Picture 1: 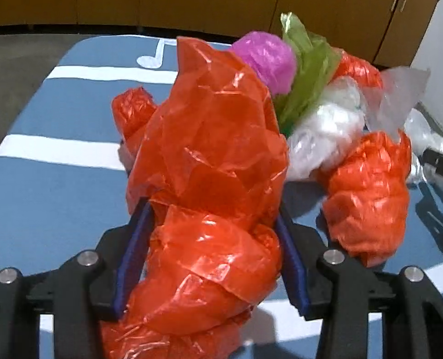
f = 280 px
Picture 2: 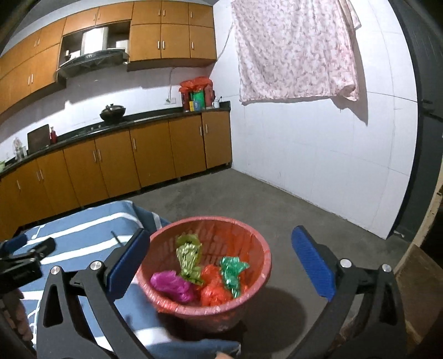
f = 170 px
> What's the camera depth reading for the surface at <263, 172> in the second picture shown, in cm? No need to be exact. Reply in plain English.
About 175cm.
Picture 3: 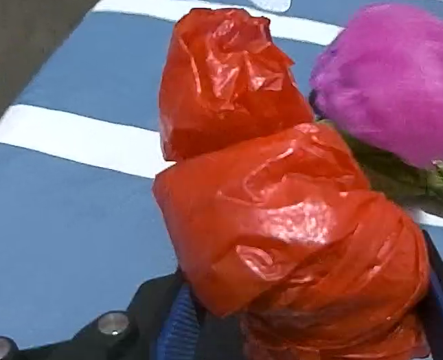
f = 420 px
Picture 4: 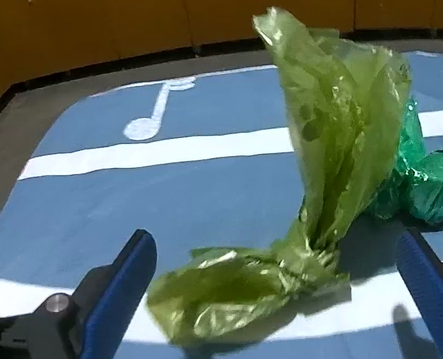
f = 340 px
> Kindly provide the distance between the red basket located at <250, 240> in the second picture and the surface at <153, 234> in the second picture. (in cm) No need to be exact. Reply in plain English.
Roughly 23cm.
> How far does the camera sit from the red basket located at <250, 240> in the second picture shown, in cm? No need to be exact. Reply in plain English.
38cm or so.
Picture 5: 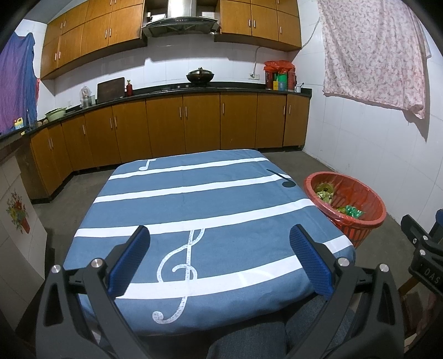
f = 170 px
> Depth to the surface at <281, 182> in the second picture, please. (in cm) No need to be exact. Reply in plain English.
The depth is 156cm.
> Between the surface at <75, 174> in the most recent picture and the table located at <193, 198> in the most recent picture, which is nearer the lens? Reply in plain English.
The table located at <193, 198> in the most recent picture, by the look of it.
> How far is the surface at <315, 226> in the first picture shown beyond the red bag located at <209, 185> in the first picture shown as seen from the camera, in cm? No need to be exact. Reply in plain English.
Roughly 12cm.
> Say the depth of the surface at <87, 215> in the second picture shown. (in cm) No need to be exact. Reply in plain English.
Somewhere near 45cm.
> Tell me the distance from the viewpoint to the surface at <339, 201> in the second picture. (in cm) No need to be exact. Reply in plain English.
Estimated at 106cm.
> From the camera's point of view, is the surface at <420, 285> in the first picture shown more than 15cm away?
No.
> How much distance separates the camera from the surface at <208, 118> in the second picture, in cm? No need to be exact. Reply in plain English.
Approximately 183cm.
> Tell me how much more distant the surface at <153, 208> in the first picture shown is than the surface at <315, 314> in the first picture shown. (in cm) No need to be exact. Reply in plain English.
Depth difference is 4cm.
